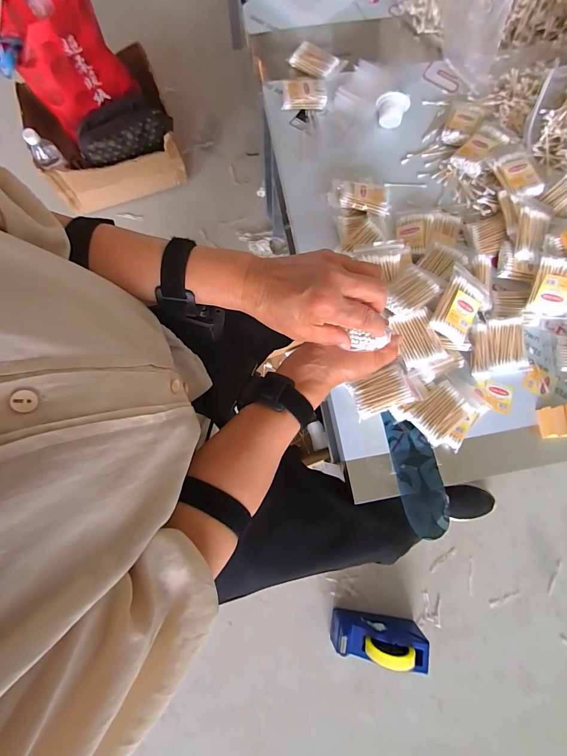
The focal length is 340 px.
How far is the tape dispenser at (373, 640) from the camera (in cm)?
76.2
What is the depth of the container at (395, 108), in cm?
56.4
